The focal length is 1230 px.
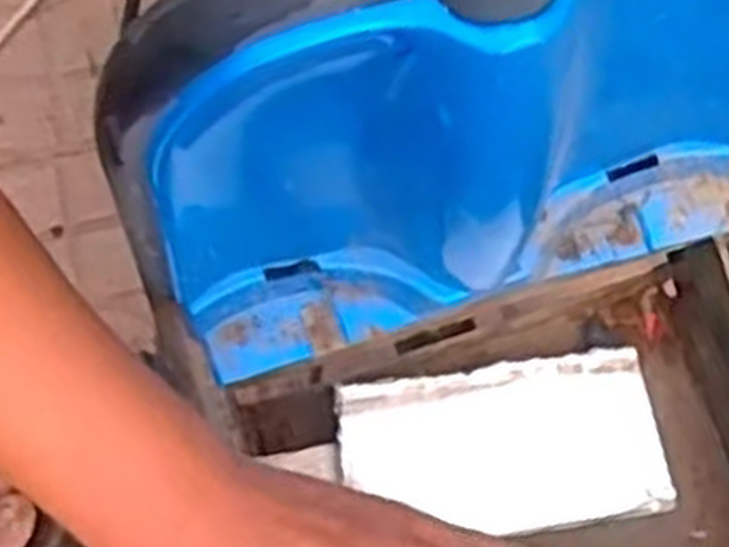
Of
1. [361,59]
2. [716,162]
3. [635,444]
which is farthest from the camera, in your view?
[635,444]

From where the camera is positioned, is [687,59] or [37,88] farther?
[37,88]

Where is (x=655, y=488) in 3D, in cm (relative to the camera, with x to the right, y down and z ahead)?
(13.1, 9.7, 55.2)

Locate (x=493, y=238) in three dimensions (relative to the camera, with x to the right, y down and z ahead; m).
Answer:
(0.048, -0.013, 0.460)

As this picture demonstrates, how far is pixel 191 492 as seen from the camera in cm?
41.2

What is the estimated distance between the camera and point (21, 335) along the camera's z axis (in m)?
0.385

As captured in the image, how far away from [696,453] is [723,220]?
136 mm

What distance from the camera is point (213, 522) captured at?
41.2 centimetres

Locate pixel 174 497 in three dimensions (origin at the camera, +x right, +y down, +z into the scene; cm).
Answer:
(-6.3, 7.5, 40.9)

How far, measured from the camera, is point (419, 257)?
0.471 m

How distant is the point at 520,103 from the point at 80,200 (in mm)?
433

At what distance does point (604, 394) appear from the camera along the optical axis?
0.570 m

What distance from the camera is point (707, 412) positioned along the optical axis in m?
0.577

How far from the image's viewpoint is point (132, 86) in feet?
1.127

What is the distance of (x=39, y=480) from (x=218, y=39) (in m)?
0.159

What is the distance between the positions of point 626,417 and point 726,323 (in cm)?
6.5

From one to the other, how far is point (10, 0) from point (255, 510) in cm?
47.8

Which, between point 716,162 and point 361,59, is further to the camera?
point 716,162

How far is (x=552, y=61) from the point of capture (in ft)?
1.188

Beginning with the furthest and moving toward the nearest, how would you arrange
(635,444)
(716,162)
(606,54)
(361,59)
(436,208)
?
(635,444), (716,162), (436,208), (606,54), (361,59)

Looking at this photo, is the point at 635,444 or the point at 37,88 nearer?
the point at 635,444

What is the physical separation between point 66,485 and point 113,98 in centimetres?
13.1

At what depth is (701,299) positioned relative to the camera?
0.579m
